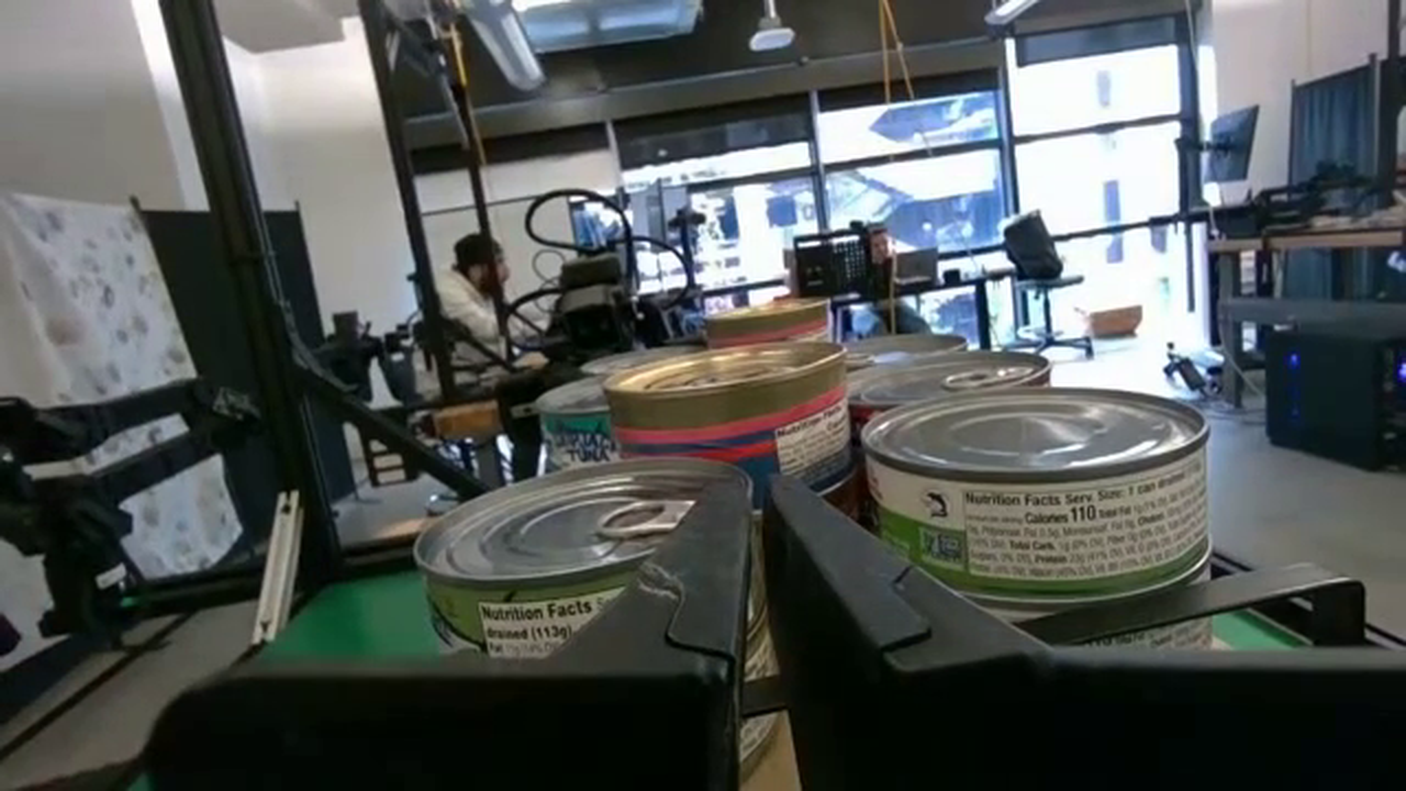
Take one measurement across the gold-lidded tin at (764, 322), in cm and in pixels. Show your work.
Physical span ≈ 7.6 cm
Opposite edges: (705, 327), (828, 317)
Apparent span = √((828 - 705)² + (327 - 317)²) = 123 px
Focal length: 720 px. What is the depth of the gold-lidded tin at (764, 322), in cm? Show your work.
Distance = focal length × physical span / apparent span = 720 × 7.6 / 123 = 44.5 cm
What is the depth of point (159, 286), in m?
2.96
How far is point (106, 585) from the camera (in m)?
0.77
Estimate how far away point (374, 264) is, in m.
4.06
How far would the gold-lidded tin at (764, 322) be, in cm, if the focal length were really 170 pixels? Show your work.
Distance = focal length × physical span / apparent span = 170 × 7.6 / 123 = 10.5 cm
